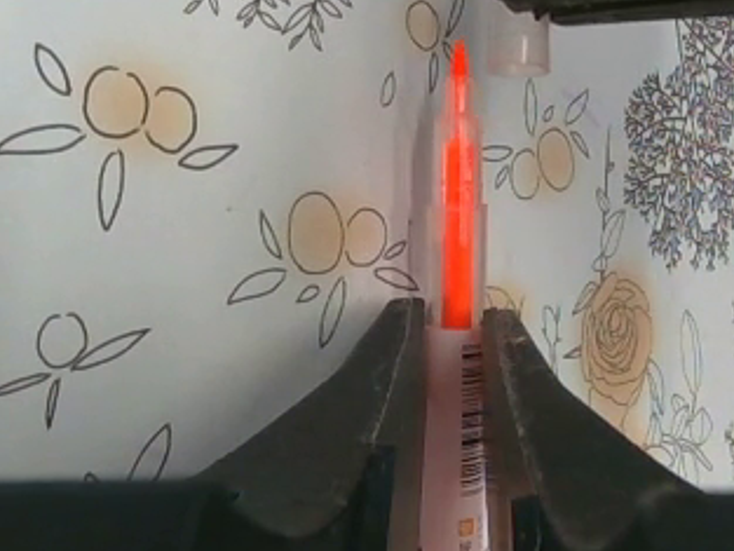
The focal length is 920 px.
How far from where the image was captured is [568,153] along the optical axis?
0.606ft

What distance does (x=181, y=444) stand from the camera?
0.132 m

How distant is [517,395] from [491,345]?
0.022 metres

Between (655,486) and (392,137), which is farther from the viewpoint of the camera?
(392,137)

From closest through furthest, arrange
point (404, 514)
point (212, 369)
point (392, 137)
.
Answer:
1. point (404, 514)
2. point (212, 369)
3. point (392, 137)

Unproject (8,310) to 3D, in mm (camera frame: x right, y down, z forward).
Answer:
(-43, 4, 117)

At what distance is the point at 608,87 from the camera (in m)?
0.193

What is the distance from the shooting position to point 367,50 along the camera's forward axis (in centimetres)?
15.1

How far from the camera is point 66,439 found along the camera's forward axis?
12.2 cm

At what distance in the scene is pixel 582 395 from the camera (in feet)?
0.622

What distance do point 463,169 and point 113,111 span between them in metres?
0.055

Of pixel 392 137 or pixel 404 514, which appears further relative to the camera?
pixel 392 137

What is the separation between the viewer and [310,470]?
84 mm

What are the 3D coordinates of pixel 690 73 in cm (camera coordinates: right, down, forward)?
(7.8, -4.9, 21.4)

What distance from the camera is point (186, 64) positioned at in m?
0.131

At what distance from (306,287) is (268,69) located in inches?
1.33

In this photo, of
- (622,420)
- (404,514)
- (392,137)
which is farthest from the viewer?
(622,420)

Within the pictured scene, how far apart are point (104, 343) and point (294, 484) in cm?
5.3

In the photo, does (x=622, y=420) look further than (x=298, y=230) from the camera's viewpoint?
Yes

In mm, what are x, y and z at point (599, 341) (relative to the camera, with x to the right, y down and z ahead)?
(49, 14, 192)

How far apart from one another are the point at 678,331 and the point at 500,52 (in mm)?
86

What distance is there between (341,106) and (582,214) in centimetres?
6.5

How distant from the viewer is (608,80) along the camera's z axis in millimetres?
193
